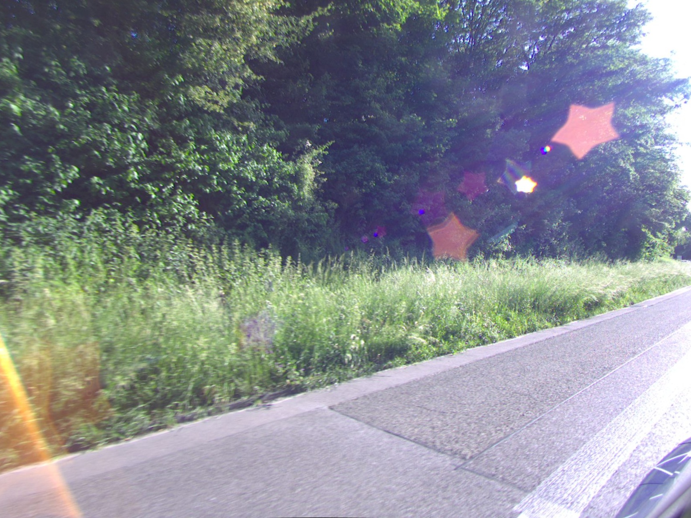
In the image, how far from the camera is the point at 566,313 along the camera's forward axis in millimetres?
11540

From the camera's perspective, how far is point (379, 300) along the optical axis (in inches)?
308

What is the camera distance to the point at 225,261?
24.0 feet

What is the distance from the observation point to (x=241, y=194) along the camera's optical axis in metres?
9.26

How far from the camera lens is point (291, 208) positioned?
406 inches

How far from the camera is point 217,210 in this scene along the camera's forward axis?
8784 millimetres

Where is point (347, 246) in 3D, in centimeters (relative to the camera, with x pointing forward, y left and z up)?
(1170, -4, 33)

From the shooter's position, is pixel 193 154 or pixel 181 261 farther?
pixel 193 154

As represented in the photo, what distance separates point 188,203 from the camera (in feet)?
30.8

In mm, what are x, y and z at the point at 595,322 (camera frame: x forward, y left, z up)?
(10847, -6097, -1483)

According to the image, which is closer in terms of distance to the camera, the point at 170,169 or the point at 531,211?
the point at 170,169

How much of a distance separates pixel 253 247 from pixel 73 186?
141 inches

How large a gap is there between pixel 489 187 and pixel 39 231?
1536 cm

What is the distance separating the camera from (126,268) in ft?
21.1

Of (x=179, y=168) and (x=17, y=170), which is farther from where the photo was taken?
(x=179, y=168)

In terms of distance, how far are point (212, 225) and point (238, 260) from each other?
0.86 meters

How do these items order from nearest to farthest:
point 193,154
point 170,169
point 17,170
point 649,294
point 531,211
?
point 17,170 → point 170,169 → point 193,154 → point 649,294 → point 531,211

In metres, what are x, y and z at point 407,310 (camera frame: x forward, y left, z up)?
(7.23, -1.02, -0.82)

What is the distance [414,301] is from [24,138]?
705 cm

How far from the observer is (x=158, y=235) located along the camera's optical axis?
7.65m

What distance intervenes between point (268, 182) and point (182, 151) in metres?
2.31

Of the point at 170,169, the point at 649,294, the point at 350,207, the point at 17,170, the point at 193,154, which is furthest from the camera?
the point at 649,294

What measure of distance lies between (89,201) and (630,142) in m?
25.0
